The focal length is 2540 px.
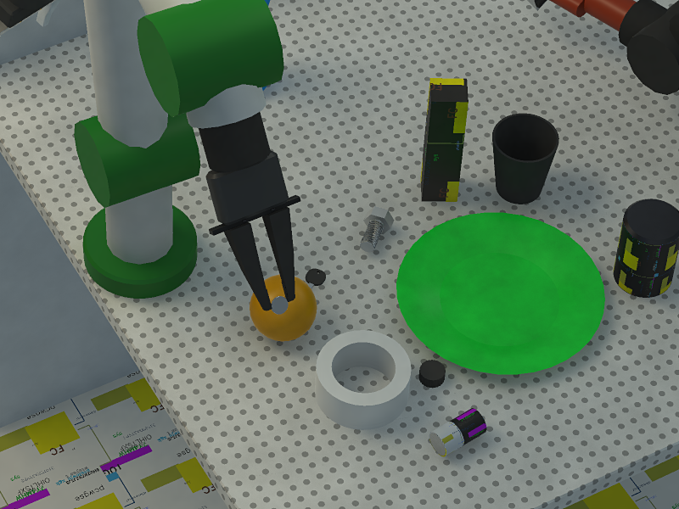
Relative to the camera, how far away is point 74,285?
3783 millimetres

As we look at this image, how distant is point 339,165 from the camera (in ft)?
10.731

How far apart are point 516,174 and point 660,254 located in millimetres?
222

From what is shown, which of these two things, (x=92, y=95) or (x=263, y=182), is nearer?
(x=263, y=182)

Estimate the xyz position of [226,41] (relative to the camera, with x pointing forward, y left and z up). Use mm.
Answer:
(2550, 114, 214)

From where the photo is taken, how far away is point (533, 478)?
2.967m

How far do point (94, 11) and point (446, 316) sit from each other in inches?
23.68

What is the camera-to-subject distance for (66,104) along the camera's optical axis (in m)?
3.321

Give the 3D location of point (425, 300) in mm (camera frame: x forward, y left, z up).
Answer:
(3120, -106, -57)

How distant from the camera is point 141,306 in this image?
310.9cm

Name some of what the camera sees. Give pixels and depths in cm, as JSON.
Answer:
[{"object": "cap", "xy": [432, 373], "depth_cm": 304.1}, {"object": "box", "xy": [444, 139], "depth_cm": 314.7}]

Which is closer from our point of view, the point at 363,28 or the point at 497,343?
the point at 497,343

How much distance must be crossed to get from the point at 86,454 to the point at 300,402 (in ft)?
3.166

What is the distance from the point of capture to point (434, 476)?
2963mm

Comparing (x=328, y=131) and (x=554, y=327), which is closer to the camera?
(x=554, y=327)

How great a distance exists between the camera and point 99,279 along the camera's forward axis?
10.210 feet

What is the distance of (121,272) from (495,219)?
478 mm

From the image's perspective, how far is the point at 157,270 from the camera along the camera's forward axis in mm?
3102
